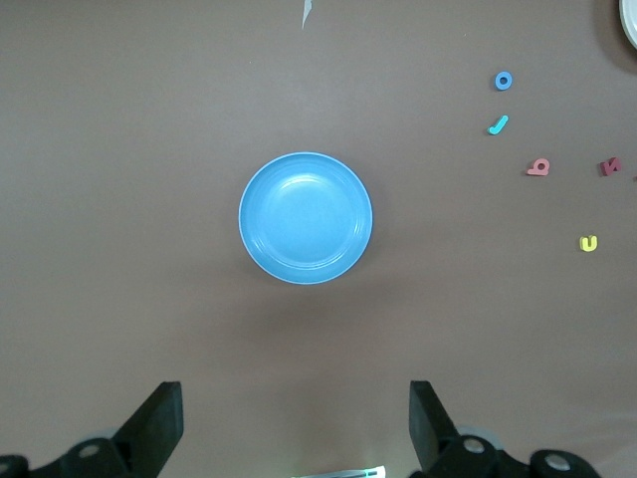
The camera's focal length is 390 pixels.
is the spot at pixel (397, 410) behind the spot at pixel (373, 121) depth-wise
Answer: yes
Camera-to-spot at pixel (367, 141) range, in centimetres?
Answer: 58 cm, roughly.
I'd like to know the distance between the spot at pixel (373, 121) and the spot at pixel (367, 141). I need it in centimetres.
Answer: It's about 3 cm.
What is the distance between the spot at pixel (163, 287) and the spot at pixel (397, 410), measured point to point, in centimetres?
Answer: About 45 cm apart.
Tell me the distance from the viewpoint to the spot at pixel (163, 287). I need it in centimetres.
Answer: 61 cm, roughly.
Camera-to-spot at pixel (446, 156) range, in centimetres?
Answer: 58 cm.
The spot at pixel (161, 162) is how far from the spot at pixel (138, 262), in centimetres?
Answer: approx 16 cm
